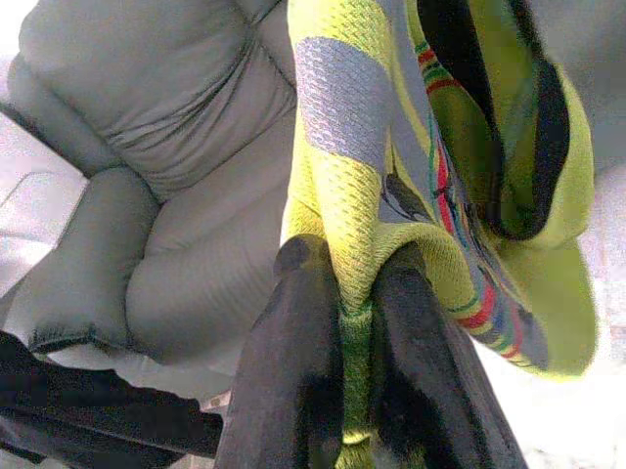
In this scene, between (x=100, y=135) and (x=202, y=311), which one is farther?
(x=100, y=135)

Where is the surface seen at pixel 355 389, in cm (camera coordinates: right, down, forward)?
(0.7, 2.9, 7.3)

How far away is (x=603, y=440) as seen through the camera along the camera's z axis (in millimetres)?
615

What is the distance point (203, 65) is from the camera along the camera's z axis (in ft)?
3.118

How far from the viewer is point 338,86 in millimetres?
72

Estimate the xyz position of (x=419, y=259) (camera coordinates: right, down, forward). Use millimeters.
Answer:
(20, 5, 77)

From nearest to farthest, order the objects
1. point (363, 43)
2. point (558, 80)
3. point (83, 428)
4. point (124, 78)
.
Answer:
point (363, 43), point (558, 80), point (83, 428), point (124, 78)

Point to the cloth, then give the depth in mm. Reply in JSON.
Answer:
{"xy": [341, 147], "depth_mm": 71}

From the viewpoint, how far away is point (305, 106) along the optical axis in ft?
0.247

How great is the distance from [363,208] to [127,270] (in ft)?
2.897

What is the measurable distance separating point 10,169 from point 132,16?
437 millimetres

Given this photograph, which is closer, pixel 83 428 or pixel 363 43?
pixel 363 43

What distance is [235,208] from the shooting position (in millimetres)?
838

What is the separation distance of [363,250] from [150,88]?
1023 mm

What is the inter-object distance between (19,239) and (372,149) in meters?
0.967

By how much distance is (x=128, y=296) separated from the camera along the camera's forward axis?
0.797 m

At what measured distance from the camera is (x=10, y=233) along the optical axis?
79.5cm

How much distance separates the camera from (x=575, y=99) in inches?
7.19
